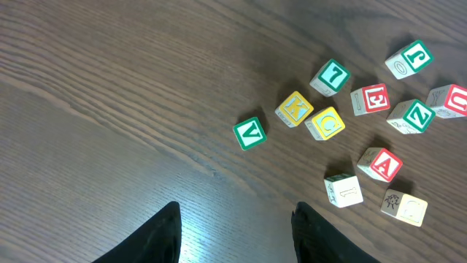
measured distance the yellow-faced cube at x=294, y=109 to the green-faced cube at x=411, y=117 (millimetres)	137
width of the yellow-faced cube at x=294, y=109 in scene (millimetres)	34
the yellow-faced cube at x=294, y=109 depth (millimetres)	271
